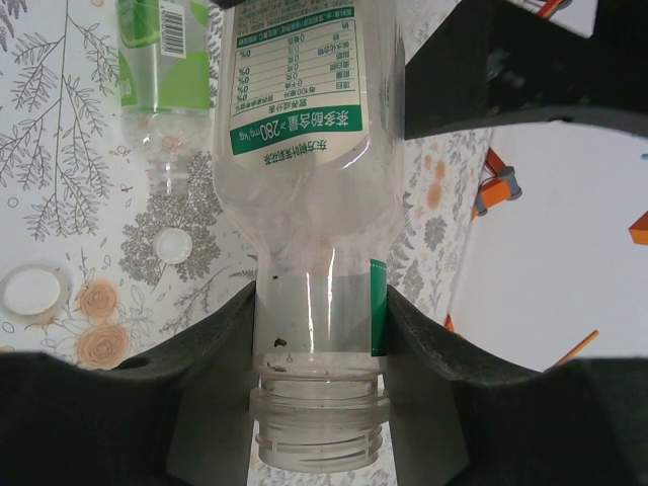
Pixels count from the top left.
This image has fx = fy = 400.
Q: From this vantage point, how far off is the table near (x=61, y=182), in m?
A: ~0.289 m
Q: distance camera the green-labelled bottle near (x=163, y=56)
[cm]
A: ~26.9 cm
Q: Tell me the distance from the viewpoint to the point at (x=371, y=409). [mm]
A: ~107 mm
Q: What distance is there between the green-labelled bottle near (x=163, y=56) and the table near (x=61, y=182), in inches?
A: ~4.7 in
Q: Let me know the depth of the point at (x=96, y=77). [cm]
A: ~29.3 cm
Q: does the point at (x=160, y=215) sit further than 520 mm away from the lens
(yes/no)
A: no
